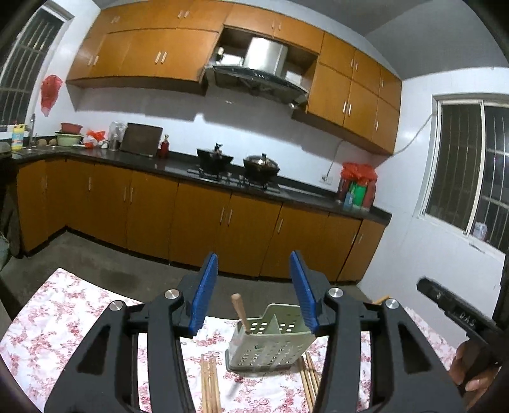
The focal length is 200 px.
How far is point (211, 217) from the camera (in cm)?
139.6
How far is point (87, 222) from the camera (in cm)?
124.6
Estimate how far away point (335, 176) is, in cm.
206.7
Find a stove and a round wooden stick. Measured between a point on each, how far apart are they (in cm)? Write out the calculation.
Stove: at (226, 178), depth ≈ 147.9 cm
Round wooden stick: at (237, 303), depth ≈ 17.5 cm
Gap across the image ≈ 36.1 cm
Depth gap = 147.9 − 17.5 = 130.4 cm
Straight-line distance = √(gap across the image² + depth gap²) = √(36.1² + 130.4²) = 135.3 cm
